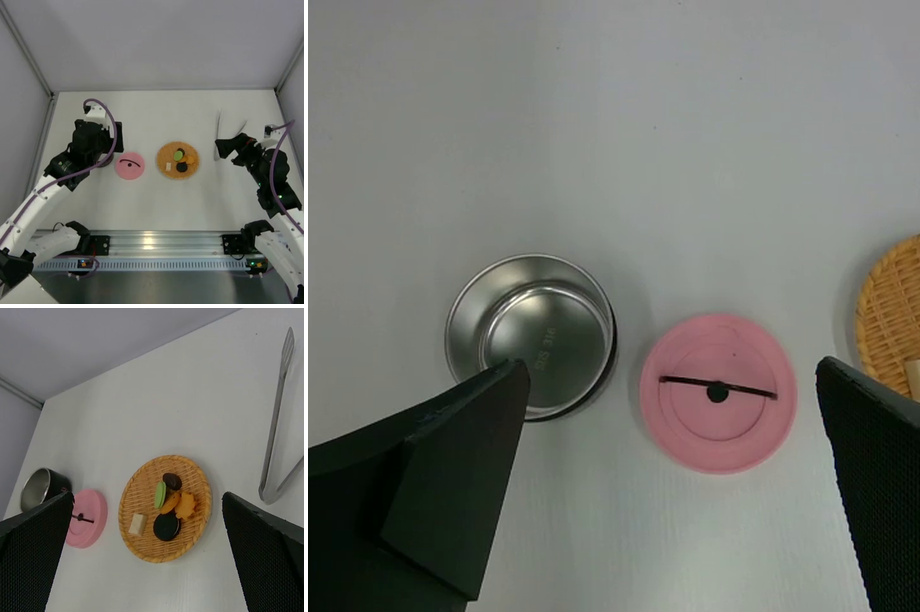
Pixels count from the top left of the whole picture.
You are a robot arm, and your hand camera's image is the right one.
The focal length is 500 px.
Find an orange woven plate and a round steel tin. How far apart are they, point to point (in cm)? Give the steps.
Orange woven plate: at (888, 300), depth ~ 40.6 cm
Round steel tin: at (529, 335), depth ~ 40.0 cm
Offset in the image plane ~ 29.4 cm
Depth offset = 40.6 - 40.0 = 0.6 cm
Distance = sqrt(offset in the image plane**2 + depth offset**2) = sqrt(29.4**2 + 0.6**2) = 29.4 cm
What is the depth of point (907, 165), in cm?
45.7
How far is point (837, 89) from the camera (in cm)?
47.9
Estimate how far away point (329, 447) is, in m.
0.08
